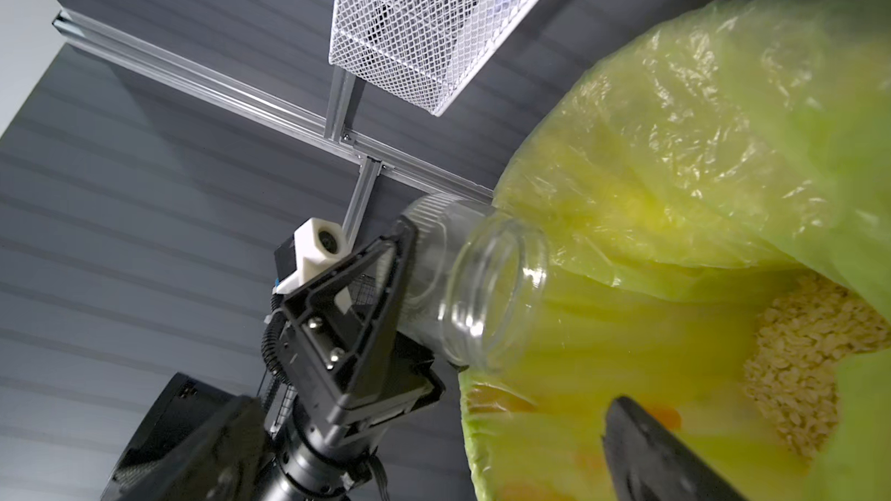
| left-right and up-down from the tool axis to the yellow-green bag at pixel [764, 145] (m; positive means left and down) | [-0.154, -0.035] |
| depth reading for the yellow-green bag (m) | 0.173 |
